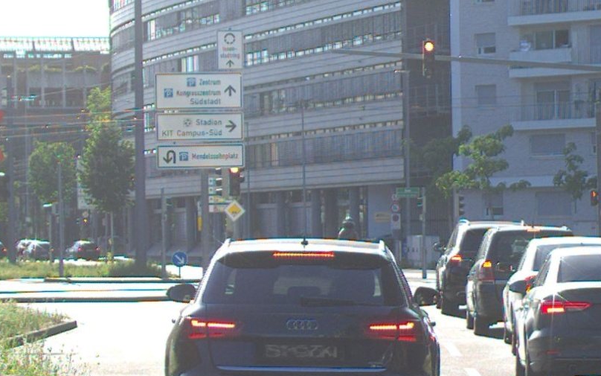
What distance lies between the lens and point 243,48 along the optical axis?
5804cm

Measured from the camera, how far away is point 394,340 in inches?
631

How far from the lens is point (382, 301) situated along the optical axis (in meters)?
16.1

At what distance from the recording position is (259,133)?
5801 centimetres

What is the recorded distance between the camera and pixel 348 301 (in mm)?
16073

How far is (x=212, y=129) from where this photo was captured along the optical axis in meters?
58.0

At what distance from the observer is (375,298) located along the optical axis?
52.5 ft
